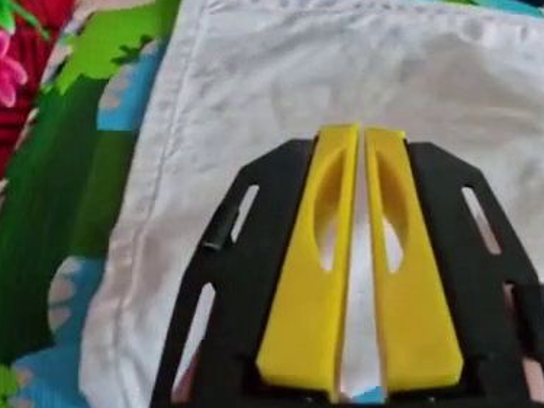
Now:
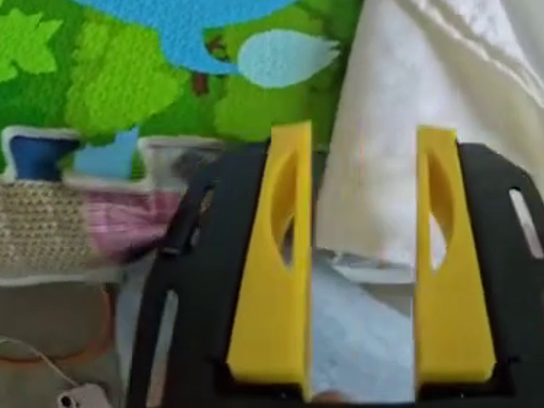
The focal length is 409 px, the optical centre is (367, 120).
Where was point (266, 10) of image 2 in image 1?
out of view
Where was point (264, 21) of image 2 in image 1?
out of view
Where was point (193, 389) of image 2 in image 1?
on the gripper
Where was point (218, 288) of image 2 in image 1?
on the gripper
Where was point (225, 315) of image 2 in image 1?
on the gripper
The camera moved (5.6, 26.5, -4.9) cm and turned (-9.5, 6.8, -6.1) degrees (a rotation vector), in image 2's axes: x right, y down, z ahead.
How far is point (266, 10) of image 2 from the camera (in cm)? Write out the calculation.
In image 1: out of view, so can't triangulate
Estimated depth: about 28.4 cm
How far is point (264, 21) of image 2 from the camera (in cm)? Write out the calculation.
In image 1: out of view, so can't triangulate
Estimated depth: about 27.8 cm
